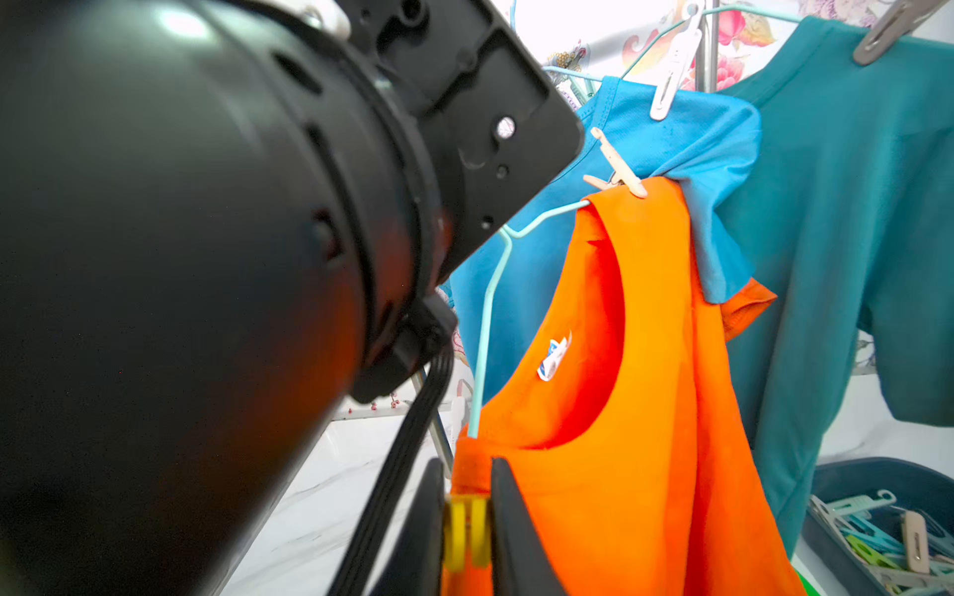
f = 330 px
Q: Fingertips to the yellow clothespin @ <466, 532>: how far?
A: 0.5 in.
